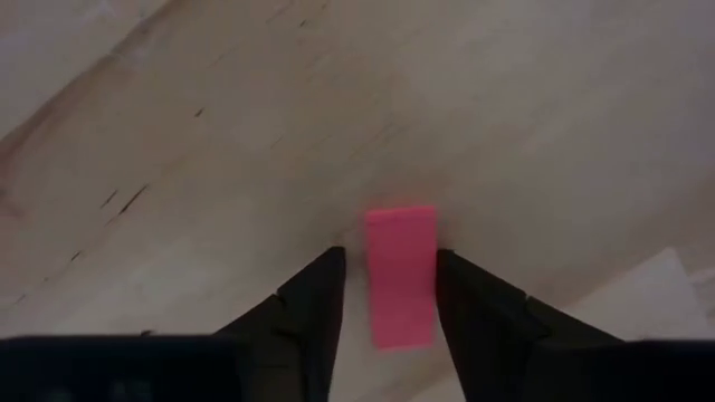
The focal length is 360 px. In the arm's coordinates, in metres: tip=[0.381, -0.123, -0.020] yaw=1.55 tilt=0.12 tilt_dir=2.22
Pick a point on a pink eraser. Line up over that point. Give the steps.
Pink eraser: at (399, 275)
Spot straight below the gripper: (393, 267)
Error right in the picture ≈ 0.000 m
Error up in the picture ≈ 0.003 m
Picture right, in the arm's axes = (cos(yaw), sin(yaw)) = (cos(1.55), sin(1.55)) = (0.021, 1.000)
Picture up, in the arm's axes = (-sin(yaw), cos(yaw)) = (-1.000, 0.021)
Move = error right * picture right + error up * picture up = 0.000 * (0.021, 1.000) + 0.003 * (-1.000, 0.021) = (-0.003, 0.000) m
New position = tip + move = (0.381, -0.123) + (-0.003, 0.000) = (0.378, -0.123) m
Length of the move = sqrt((-0.003)^2 + 0.000^2) = 0.003 m
Lined up before the move (within 0.02 m)? 0.003 < 0.02, so yes
